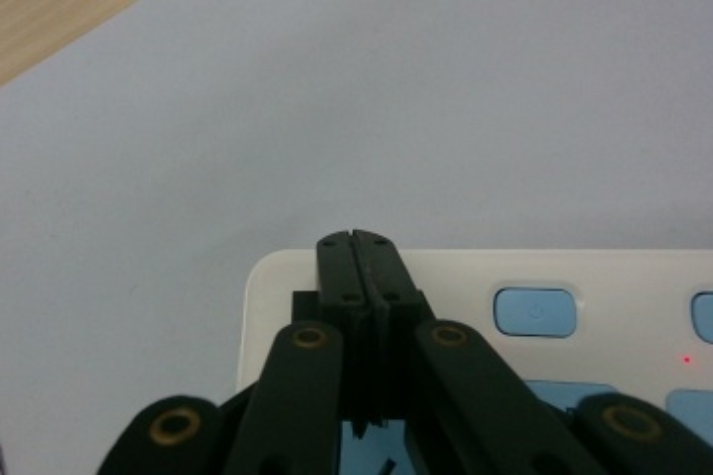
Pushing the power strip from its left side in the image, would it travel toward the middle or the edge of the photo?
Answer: the edge
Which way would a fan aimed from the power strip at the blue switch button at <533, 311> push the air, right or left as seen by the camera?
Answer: left
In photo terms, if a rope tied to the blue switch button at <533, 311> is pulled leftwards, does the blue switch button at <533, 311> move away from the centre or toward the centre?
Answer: toward the centre
